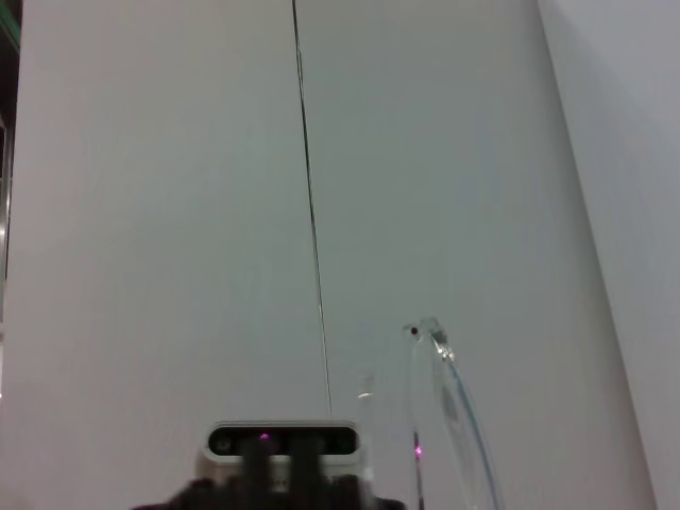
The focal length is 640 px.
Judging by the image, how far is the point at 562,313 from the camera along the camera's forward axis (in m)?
0.797

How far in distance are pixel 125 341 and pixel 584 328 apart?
0.565 m

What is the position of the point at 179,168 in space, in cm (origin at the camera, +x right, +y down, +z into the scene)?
(-22.4, -11.8, 86.1)

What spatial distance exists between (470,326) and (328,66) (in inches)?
15.91

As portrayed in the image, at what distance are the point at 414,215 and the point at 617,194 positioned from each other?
0.241 m

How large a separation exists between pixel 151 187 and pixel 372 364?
374mm

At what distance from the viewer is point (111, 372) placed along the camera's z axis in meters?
0.794

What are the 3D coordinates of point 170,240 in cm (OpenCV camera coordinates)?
(-22.9, -2.1, 83.8)

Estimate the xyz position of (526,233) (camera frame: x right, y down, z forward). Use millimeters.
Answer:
(229, -30, 825)

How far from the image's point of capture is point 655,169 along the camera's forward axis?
25.84 inches

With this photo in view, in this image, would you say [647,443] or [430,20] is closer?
[647,443]

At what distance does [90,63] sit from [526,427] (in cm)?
75.2

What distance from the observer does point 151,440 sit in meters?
0.771

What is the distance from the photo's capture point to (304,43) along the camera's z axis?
0.905 meters

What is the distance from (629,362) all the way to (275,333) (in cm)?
41.4

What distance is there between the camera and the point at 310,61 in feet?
2.943

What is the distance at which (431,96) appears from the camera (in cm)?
87.8

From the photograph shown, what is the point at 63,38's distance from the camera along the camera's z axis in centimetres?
91.7

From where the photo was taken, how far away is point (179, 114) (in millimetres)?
881
